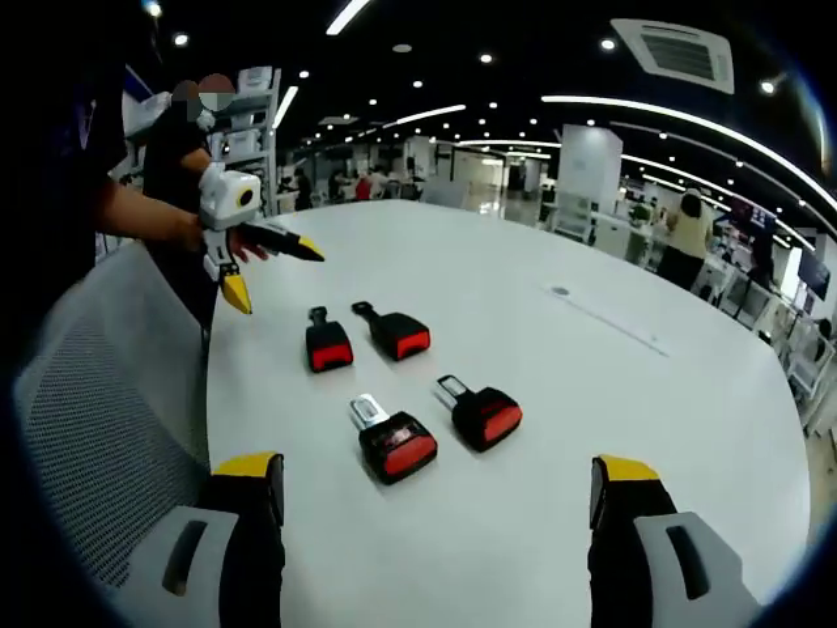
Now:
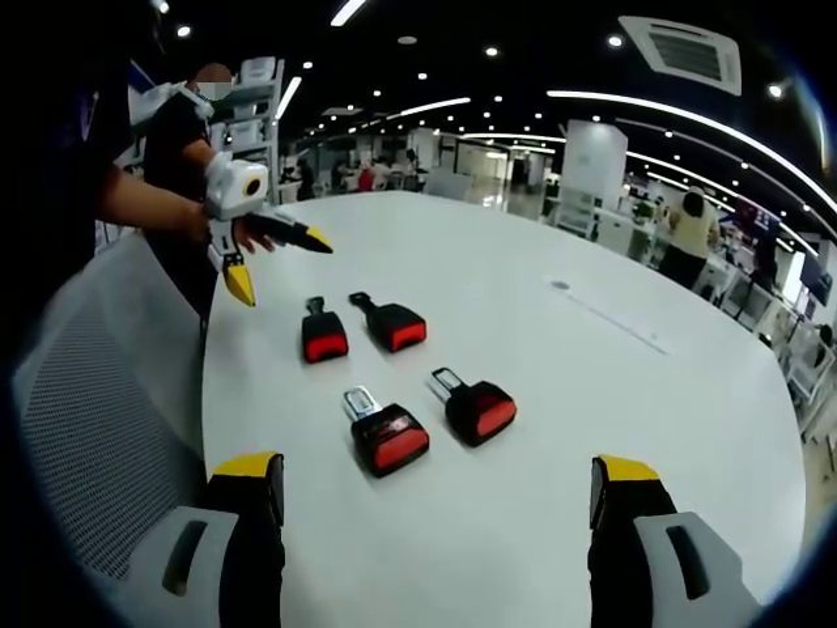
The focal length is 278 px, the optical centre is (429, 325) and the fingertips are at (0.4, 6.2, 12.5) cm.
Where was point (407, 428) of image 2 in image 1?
[415, 435]
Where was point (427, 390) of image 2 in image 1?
[433, 398]
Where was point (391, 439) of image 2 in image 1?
[399, 446]
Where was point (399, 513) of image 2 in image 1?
[407, 519]
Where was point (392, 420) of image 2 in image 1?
[400, 428]
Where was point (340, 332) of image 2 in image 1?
[345, 342]
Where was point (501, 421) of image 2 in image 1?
[507, 427]
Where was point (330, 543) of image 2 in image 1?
[339, 550]
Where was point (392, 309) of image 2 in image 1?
[396, 318]
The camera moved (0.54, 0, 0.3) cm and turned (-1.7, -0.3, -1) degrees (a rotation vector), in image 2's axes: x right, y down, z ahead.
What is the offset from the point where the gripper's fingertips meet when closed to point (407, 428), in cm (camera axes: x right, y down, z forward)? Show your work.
In image 1: (415, 435)
Lens distortion: small
With the camera's turn undone = (415, 435) rotated by (1.7, 0.3, 1) degrees = (415, 425)
Disparity in x = 415 - 407 = 8 px, too small to triangulate
Estimated depth ≈ 20.4 cm
Right of the camera ≈ -1.7 cm
Down from the camera ≈ 7.9 cm
Offset = (right, down, depth) - fingertips = (-1.7, 7.9, 20.4) - (0.4, 6.2, 12.5) = (-2.1, 1.7, 7.9) cm
Between the fingers? no
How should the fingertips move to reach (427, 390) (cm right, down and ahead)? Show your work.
In image 1: (433, 398)
Lens distortion: small
With the camera's turn undone = (433, 398) rotated by (1.7, 0.3, 1) degrees = (433, 389)
Disparity in x = 433 - 427 = 6 px, too small to triangulate
Estimated depth ≈ 27.7 cm
Right of the camera = (x - centre x) × depth / focal length = (427 - 429) × 27.7 / 278 = -0.2 cm
Down from the camera = (y - centre y) × depth / focal length = (390 - 325) × 27.7 / 278 = 6.5 cm
Offset = (right, down, depth) - fingertips = (-0.2, 6.5, 27.7) - (0.4, 6.2, 12.5) = (-0.6, 0.3, 15.2) cm
Between the fingers? no
